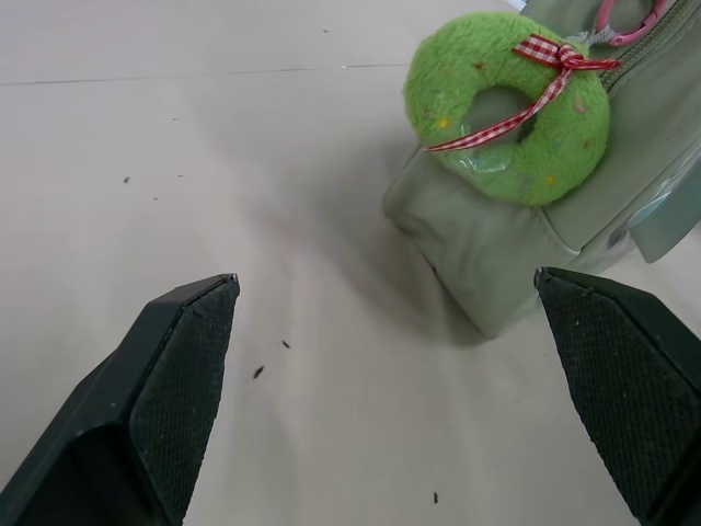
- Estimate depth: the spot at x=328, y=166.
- Close to 263 mm.
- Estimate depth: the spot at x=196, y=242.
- Close to 193 mm.
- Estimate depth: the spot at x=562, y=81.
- Close to 159 mm.
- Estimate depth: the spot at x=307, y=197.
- Close to 239 mm.
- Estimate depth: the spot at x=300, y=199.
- Close to 236 mm.
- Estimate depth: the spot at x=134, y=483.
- Close to 60 mm.
